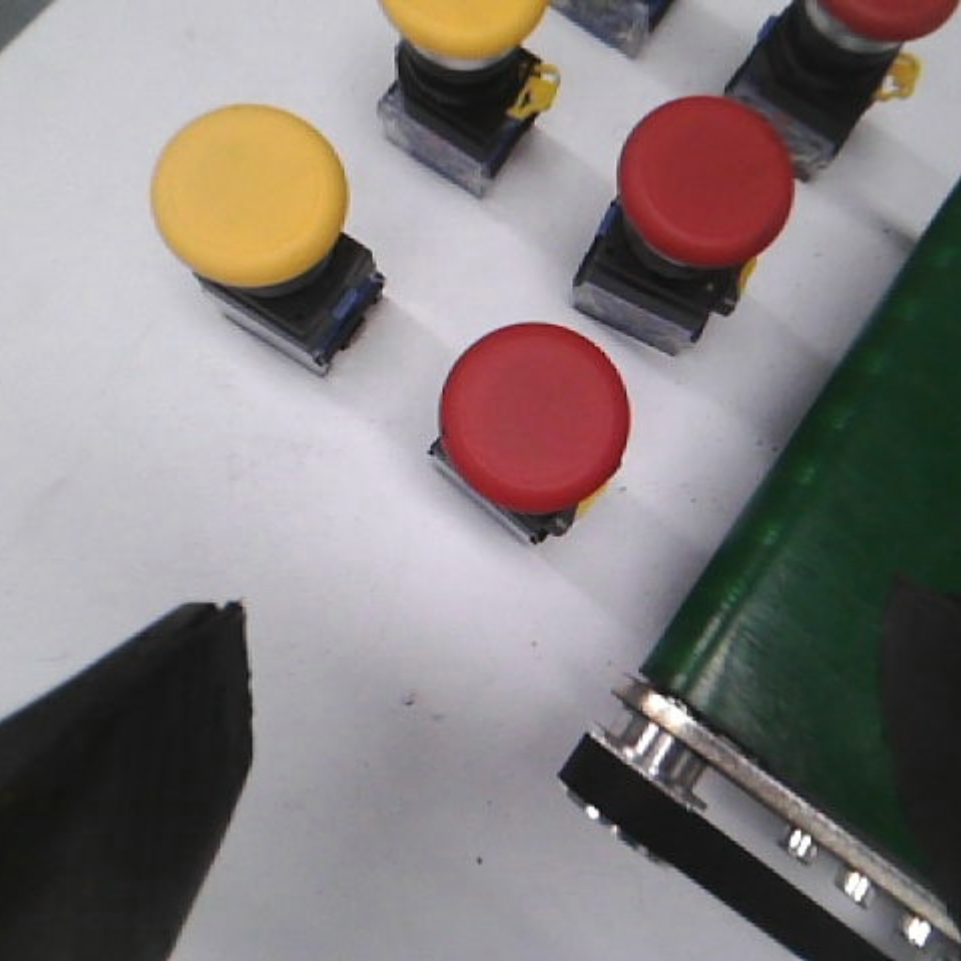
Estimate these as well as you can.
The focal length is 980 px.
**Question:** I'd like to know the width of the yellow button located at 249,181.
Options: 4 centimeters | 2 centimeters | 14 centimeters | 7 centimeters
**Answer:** 4 centimeters

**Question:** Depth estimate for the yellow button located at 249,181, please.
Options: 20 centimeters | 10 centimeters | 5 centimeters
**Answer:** 20 centimeters

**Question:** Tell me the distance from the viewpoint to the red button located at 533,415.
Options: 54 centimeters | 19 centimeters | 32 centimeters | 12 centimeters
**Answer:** 19 centimeters

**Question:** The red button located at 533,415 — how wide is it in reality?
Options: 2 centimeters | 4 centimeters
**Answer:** 4 centimeters

